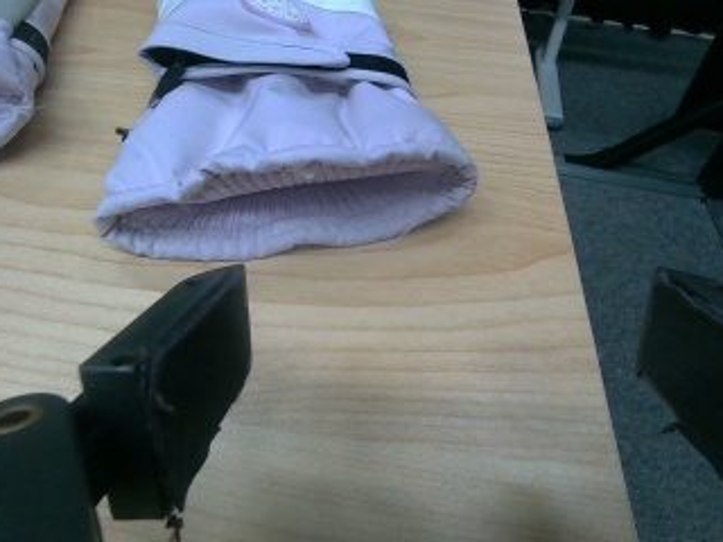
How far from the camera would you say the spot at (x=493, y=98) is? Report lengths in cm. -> 24.2 centimetres
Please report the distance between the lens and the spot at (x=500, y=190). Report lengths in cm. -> 19.2 centimetres
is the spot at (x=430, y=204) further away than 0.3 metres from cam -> no
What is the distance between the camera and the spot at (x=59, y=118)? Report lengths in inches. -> 8.3 inches
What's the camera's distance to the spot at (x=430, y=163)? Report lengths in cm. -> 15.0 centimetres
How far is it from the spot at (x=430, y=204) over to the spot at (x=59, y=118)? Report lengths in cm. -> 16.2 centimetres
